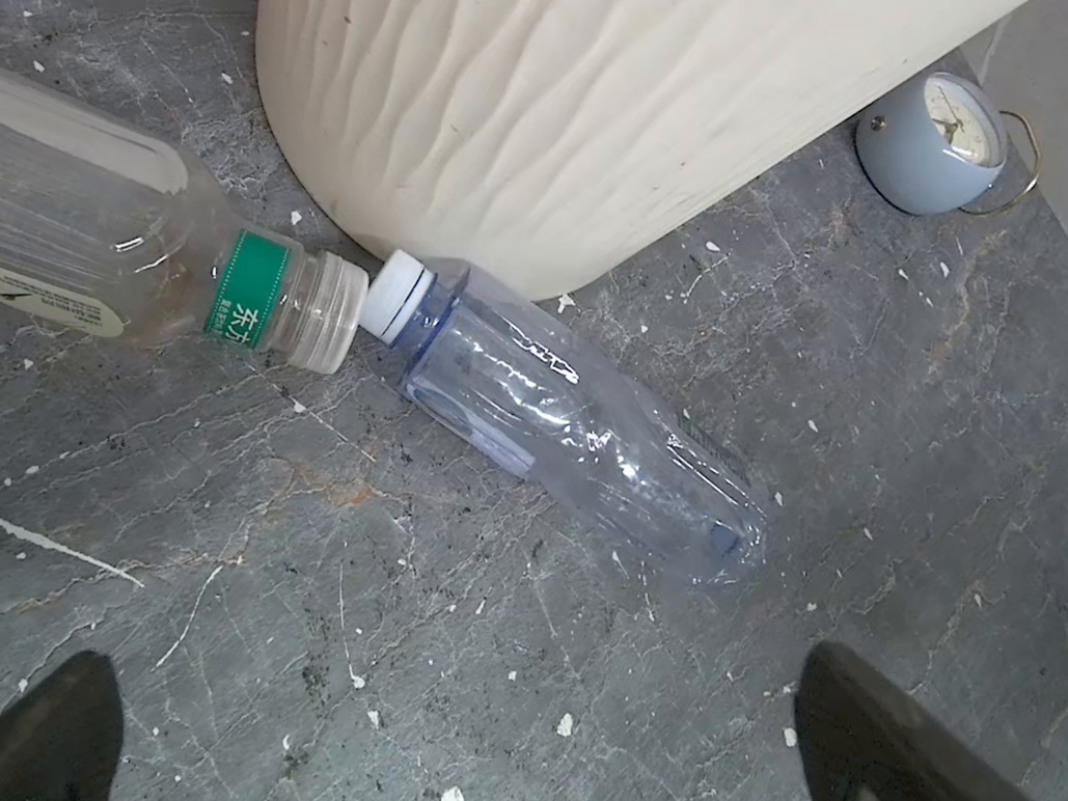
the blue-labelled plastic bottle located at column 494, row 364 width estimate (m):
0.053
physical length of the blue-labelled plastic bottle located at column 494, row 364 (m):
0.181
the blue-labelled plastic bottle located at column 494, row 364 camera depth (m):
0.257
